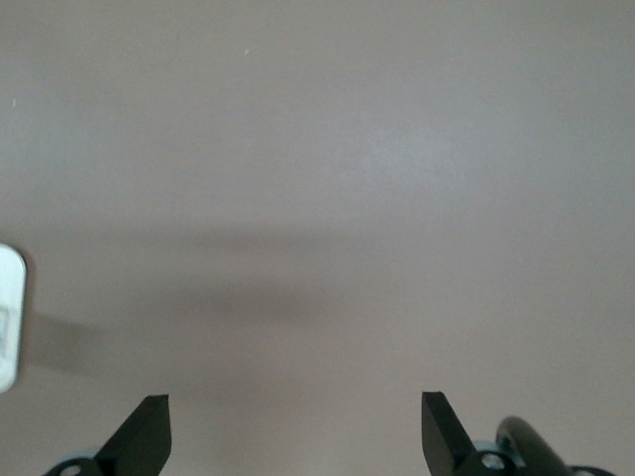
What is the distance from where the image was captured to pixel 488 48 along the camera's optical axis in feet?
1.80

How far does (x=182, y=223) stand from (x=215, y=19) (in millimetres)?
274

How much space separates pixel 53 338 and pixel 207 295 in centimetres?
24.1

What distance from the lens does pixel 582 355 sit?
23.17 inches

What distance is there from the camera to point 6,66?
1.914ft

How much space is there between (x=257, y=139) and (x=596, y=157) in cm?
45.1

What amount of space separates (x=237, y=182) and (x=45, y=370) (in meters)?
0.41

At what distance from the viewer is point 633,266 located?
571 mm

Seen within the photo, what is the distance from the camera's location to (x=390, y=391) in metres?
0.61

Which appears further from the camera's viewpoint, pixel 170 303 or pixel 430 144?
pixel 170 303

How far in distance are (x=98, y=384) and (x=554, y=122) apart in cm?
74.0

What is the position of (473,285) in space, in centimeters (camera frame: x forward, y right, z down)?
(58.5, 21.5, 6.6)

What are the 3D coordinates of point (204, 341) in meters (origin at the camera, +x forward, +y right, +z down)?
(0.614, -0.162, 0.150)

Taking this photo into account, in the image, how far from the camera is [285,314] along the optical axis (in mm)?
604

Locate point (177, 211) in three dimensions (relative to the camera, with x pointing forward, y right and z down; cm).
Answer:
(59.5, -19.4, -3.7)

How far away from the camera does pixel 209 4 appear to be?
561 millimetres

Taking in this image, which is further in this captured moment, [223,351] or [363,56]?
[223,351]

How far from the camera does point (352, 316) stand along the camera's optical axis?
59.9 centimetres

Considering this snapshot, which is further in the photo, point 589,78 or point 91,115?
point 91,115

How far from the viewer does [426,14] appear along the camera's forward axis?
1.796 ft

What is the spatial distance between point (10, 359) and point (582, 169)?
33.39 inches
